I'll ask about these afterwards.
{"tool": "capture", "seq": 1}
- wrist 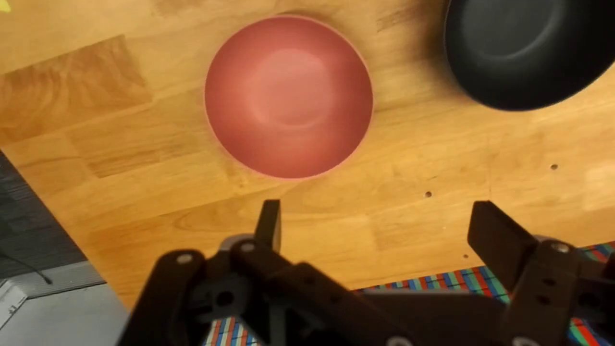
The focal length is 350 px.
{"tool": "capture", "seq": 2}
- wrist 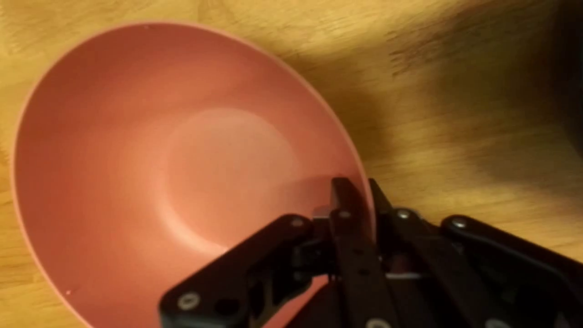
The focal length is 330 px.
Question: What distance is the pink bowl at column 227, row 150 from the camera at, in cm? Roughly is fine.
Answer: 21

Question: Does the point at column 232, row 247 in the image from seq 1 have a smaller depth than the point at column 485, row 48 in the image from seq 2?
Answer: Yes

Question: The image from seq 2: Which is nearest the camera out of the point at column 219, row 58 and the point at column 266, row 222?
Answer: point at column 219, row 58

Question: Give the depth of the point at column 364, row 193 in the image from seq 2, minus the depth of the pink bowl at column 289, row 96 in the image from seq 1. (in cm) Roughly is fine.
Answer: -27

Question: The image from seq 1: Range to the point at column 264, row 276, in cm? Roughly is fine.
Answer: 10

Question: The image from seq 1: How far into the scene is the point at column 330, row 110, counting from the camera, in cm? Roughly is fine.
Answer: 42

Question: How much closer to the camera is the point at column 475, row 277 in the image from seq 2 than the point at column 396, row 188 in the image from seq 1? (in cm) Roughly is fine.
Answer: 39

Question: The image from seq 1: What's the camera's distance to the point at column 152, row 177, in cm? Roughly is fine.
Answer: 48

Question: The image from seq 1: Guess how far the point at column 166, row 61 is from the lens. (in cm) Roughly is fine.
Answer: 40

